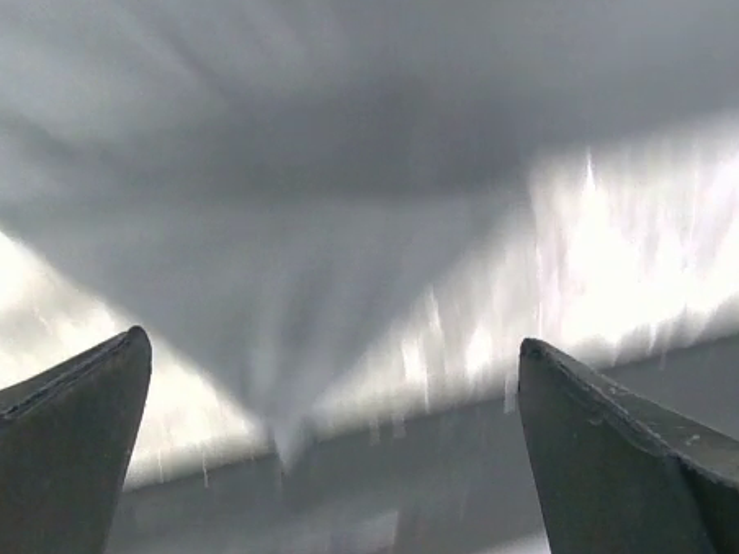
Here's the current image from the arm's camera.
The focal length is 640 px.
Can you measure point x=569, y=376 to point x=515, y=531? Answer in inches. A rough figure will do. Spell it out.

ten inches

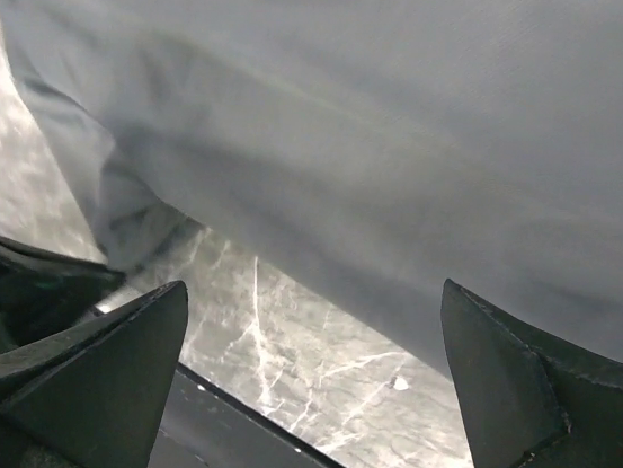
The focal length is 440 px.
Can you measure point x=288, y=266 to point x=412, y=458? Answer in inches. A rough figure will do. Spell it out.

five inches

